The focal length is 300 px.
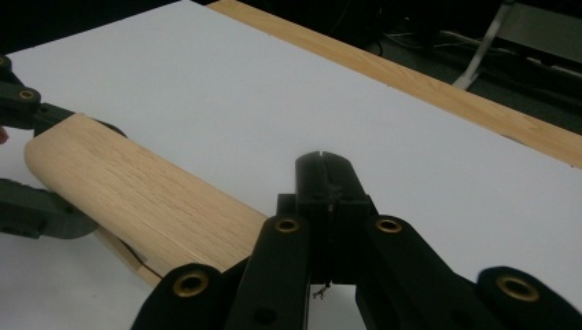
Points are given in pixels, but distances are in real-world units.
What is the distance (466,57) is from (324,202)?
1941mm

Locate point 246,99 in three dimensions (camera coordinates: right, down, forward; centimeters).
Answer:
(-4.9, -7.5, 33.9)

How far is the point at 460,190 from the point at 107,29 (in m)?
0.51

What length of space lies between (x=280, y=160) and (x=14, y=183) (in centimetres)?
19.2

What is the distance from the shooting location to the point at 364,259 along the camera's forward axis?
0.07m

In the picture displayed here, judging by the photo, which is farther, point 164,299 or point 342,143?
point 342,143

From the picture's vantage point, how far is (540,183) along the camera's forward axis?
0.904 ft

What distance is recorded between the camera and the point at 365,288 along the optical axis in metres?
0.07

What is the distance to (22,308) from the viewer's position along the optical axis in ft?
0.61

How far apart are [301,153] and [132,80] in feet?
0.75

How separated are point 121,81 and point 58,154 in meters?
0.28

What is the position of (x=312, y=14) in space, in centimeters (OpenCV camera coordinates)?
(10.5, -70.7, 138.8)

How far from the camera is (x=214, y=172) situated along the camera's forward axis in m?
0.27

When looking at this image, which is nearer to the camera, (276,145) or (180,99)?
(276,145)

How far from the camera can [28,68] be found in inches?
14.17

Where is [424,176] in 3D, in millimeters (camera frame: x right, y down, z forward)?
(125, 10, 274)

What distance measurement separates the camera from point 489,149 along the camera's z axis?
0.30m

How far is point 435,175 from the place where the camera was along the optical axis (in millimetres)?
276

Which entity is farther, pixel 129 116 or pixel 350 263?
pixel 129 116

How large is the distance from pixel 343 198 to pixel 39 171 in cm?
11.6

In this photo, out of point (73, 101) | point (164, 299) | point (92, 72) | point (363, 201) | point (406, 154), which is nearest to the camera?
point (164, 299)

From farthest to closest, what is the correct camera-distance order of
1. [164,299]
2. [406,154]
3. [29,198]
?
[406,154], [29,198], [164,299]

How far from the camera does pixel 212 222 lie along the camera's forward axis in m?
0.10
